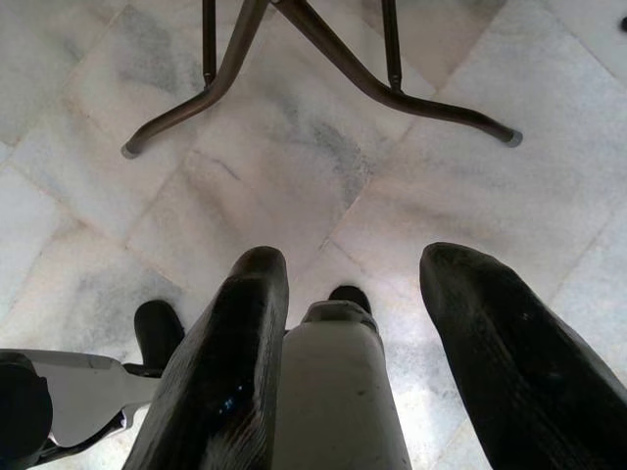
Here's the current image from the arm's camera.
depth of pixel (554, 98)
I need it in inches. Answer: 25.1 inches
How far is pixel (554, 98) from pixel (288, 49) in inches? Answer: 17.5 inches
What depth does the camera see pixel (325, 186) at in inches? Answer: 25.3 inches
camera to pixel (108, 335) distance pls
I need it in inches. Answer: 25.4 inches
